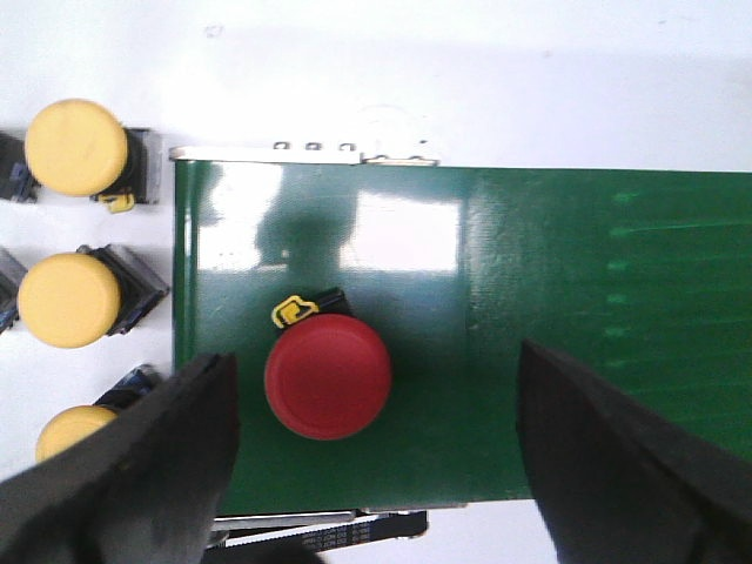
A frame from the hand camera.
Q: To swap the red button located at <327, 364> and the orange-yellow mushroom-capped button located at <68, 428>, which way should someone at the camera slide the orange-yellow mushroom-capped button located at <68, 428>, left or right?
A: Right
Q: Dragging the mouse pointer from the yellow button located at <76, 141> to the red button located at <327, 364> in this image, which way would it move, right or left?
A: Right
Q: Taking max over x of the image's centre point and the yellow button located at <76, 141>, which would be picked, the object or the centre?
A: The centre
